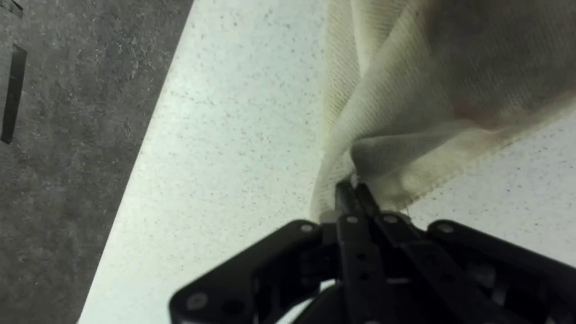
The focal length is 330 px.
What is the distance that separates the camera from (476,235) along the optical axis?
11.6cm

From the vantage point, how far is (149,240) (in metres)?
0.289

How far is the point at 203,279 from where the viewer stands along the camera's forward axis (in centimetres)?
9.5

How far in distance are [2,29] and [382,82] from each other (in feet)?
4.873

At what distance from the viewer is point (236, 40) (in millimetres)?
183

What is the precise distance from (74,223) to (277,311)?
6.220ft

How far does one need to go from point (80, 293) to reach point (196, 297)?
2411mm

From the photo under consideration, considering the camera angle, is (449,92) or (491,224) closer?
(449,92)

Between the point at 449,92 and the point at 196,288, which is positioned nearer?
the point at 196,288

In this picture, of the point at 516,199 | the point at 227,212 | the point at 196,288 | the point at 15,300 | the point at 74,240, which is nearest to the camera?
the point at 196,288

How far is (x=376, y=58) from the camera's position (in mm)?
167

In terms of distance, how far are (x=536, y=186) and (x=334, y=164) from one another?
0.441ft

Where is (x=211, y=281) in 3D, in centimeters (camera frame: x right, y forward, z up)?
(-2.2, 9.4, -3.4)

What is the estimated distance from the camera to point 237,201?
0.249m

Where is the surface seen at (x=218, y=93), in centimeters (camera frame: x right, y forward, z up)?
(-4.4, 20.1, 4.2)

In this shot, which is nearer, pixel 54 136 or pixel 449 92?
pixel 449 92

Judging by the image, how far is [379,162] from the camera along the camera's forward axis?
181 mm

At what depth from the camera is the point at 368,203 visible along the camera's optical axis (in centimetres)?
14.4

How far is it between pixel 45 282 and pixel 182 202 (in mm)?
2336

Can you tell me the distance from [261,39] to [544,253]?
9.78 inches

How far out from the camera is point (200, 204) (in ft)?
0.838

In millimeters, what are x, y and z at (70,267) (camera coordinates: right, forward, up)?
(-1239, 1867, -592)

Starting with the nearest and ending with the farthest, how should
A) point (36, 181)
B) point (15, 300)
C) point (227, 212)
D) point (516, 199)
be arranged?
point (516, 199) → point (227, 212) → point (36, 181) → point (15, 300)
